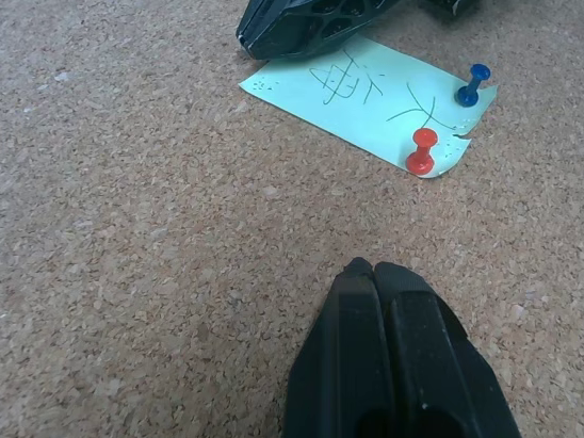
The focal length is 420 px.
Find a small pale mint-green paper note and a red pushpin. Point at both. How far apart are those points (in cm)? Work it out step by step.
Small pale mint-green paper note: pixel (366, 92), depth ≈ 14.3 cm
Red pushpin: pixel (420, 161), depth ≈ 12.4 cm
Gap across the image ≈ 3.1 cm
Depth gap = 14.3 − 12.4 = 1.9 cm
Distance = √(gap across the image² + depth gap²) = √(3.1² + 1.9²) = 3.6 cm
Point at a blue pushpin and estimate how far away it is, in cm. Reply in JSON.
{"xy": [468, 97], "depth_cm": 14.1}
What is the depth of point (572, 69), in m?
0.158
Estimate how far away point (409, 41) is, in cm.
16.1
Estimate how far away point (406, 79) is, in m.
0.148
